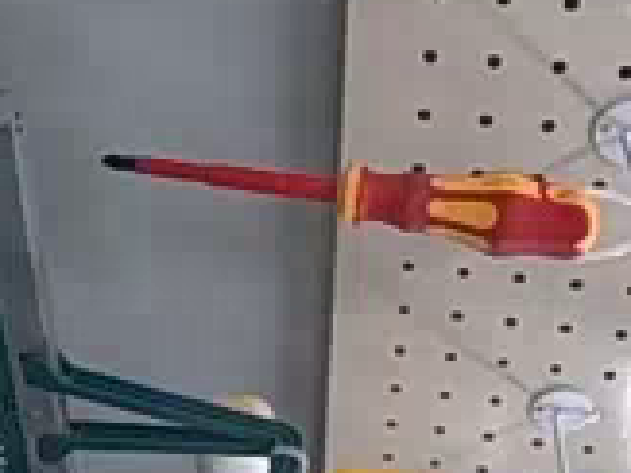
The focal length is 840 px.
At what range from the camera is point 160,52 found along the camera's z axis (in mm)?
438

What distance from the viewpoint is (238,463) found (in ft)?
1.323

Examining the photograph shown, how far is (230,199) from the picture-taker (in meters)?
0.480

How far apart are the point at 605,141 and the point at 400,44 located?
0.106 metres

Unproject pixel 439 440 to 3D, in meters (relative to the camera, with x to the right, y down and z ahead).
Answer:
(0.075, 0.124, 0.513)

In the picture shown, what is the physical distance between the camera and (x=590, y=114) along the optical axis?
1.277 feet

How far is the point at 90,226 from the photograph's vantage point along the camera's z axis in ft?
1.663

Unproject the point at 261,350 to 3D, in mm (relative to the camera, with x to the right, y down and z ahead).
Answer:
(-35, 73, 537)

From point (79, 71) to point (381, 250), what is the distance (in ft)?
0.622

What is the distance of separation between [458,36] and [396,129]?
2.13 inches

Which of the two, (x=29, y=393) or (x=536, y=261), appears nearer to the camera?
(x=29, y=393)

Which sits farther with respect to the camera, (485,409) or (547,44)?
(485,409)

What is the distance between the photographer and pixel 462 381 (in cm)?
48.6

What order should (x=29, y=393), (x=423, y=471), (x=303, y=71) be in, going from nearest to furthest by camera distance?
(x=29, y=393) < (x=303, y=71) < (x=423, y=471)

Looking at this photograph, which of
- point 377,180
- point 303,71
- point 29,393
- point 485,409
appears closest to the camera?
point 377,180

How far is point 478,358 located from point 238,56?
0.213 meters

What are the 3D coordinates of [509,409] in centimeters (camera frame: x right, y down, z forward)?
(11.2, 10.0, 49.1)

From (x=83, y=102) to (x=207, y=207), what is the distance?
0.091 metres

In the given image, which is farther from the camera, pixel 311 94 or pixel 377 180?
pixel 311 94

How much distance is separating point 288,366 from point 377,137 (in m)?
0.190

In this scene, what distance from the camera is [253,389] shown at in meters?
0.557

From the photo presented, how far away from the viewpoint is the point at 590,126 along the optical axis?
392mm

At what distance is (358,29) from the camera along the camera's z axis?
38.5 centimetres
